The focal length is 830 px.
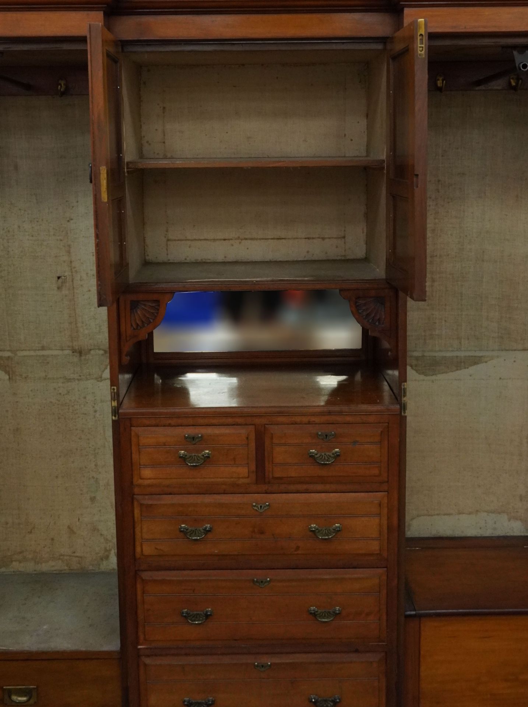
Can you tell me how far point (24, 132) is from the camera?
3.24 metres

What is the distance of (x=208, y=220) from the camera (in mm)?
3209

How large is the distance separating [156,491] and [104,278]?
2.56 feet

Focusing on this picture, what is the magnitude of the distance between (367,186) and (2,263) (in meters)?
1.48

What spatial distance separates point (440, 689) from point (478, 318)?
4.71ft

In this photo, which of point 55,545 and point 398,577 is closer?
point 398,577

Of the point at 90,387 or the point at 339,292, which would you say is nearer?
the point at 339,292

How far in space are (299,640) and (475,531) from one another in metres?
1.07

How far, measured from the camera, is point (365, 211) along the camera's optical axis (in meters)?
3.20

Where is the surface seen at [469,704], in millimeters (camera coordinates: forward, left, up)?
(2969, -734, -1255)

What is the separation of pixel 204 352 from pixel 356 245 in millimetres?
732

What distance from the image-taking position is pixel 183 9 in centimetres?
259

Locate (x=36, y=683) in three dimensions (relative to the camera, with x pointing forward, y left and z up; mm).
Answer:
(2939, 805, -1170)

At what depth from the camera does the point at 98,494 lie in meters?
3.52

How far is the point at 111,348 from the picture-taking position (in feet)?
8.99

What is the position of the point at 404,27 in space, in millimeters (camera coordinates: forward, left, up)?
(2473, -417, 972)

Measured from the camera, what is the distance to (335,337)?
3297 millimetres

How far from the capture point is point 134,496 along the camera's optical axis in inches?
109

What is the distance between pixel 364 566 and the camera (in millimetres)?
2803

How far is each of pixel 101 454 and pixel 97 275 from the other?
1294 mm
